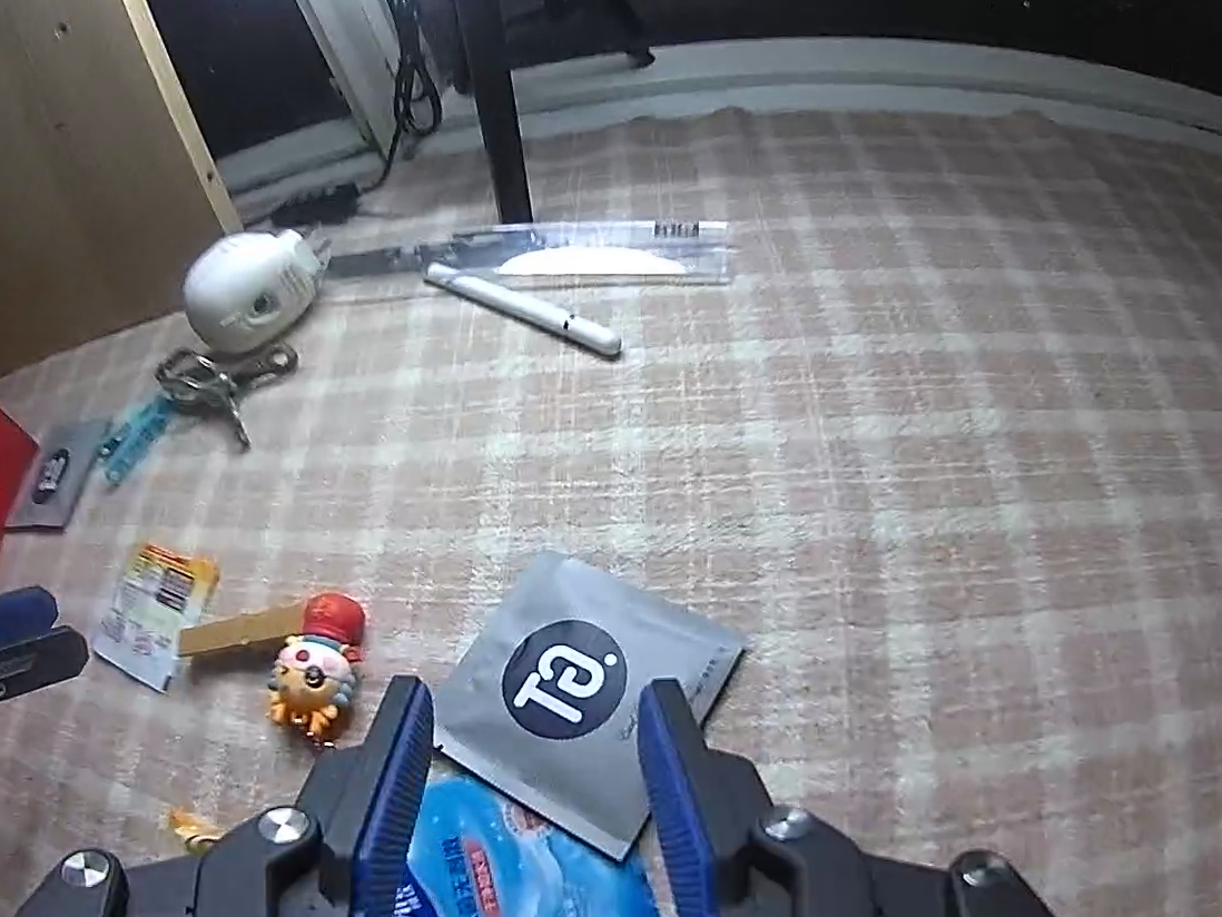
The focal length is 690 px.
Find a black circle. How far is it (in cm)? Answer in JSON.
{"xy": [571, 657], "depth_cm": 20.3}
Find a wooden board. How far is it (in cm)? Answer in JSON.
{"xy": [76, 169], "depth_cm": 31.1}
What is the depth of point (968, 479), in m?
0.200
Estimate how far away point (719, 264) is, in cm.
27.9
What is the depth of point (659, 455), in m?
0.237
